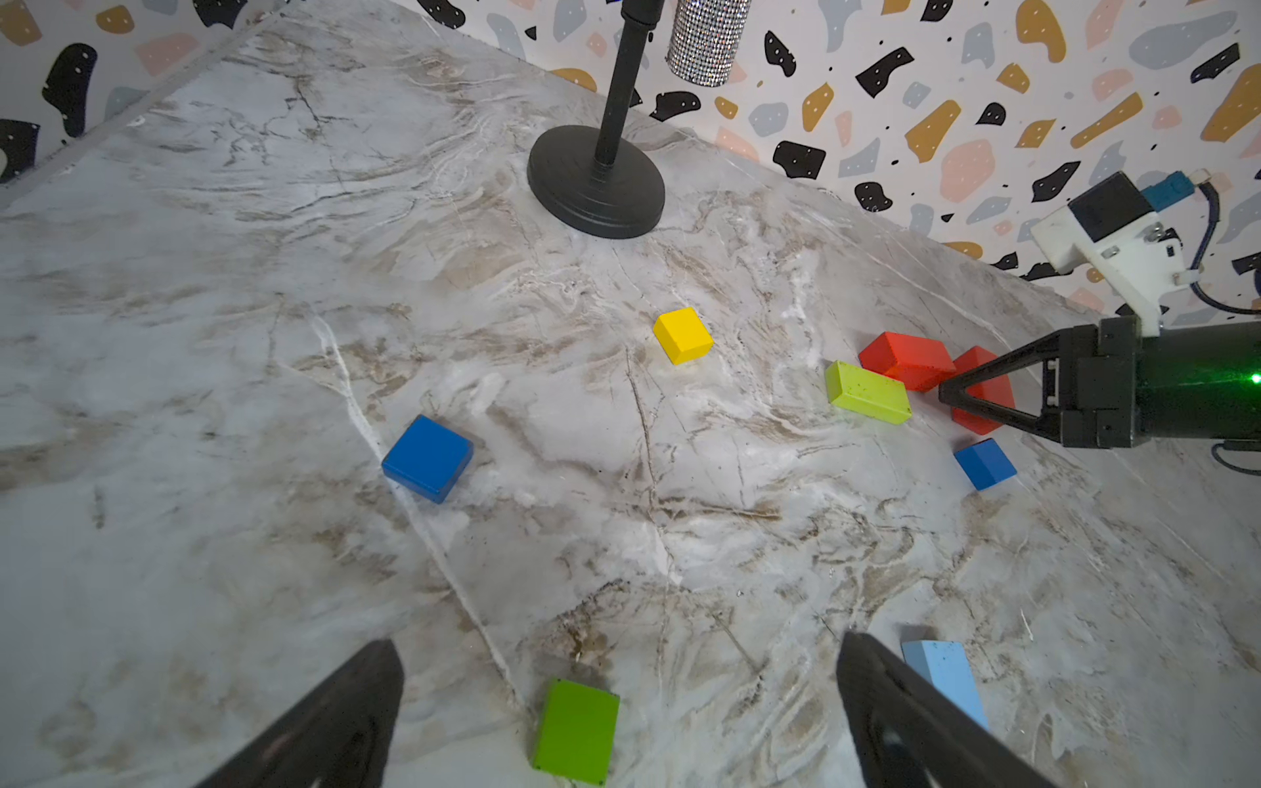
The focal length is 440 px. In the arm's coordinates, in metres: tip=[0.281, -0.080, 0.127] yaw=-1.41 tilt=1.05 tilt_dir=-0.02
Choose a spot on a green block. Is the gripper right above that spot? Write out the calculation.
Green block: pixel (580, 712)
Where the gripper would land: (536, 694)
Offset right in the image ~ 0.016 m
Offset up in the image ~ -0.007 m
Image right, in the arm's axes = (cos(yaw), sin(yaw)) = (cos(-1.41), sin(-1.41)) = (0.160, -0.987)
Image up, in the arm's axes = (-sin(yaw), cos(yaw)) = (0.987, 0.160)
Move = offset right * image right + offset up * image up = 0.016 * (0.160, -0.987) + (-0.007) * (0.987, 0.160) = (-0.004, -0.017) m
Goal = tip + move = (0.281, -0.080) + (-0.004, -0.017) = (0.277, -0.097) m
Length of the move = sqrt((-0.004)**2 + (-0.017)**2) = 0.017 m
Lined up (within 0.02 m)? 0.017 < 0.02, so yes
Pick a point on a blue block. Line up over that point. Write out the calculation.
Blue block: pixel (427, 461)
Where the gripper would land: (536, 694)
Offset right in the image ~ -0.062 m
Offset up in the image ~ 0.089 m
Image right, in the arm's axes = (cos(yaw), sin(yaw)) = (cos(-1.41), sin(-1.41)) = (0.160, -0.987)
Image up, in the arm's axes = (-sin(yaw), cos(yaw)) = (0.987, 0.160)
Move = offset right * image right + offset up * image up = -0.062 * (0.160, -0.987) + 0.089 * (0.987, 0.160) = (0.078, 0.075) m
Goal = tip + move = (0.281, -0.080) + (0.078, 0.075) = (0.359, -0.005) m
Length of the move = sqrt(0.078**2 + 0.075**2) = 0.108 m
Lined up to begin with (within 0.02 m)? 0.108 >= 0.02, so no
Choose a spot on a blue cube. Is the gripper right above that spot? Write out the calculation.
Blue cube: pixel (987, 466)
Where the gripper would land: (536, 694)
Offset right in the image ~ 0.315 m
Offset up in the image ~ 0.133 m
Image right, in the arm's axes = (cos(yaw), sin(yaw)) = (cos(-1.41), sin(-1.41)) = (0.160, -0.987)
Image up, in the arm's axes = (-sin(yaw), cos(yaw)) = (0.987, 0.160)
Move = offset right * image right + offset up * image up = 0.315 * (0.160, -0.987) + 0.133 * (0.987, 0.160) = (0.182, -0.290) m
Goal = tip + move = (0.281, -0.080) + (0.182, -0.290) = (0.463, -0.370) m
Length of the move = sqrt(0.182**2 + (-0.290)**2) = 0.342 m
Lined up (within 0.02 m)? 0.342 >= 0.02, so no
